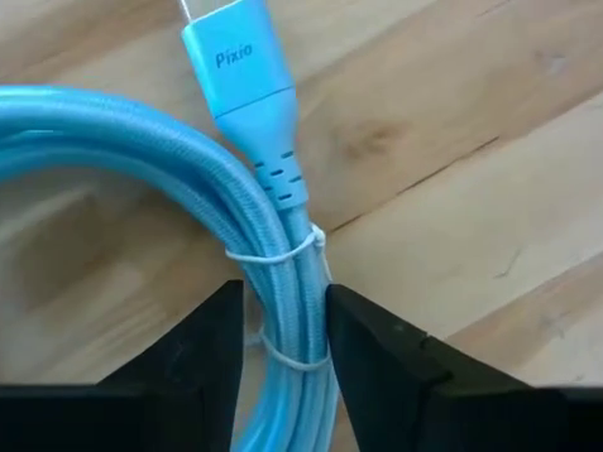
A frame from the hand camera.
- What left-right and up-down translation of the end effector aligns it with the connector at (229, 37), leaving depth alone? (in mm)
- Left 14 mm; up 64 mm
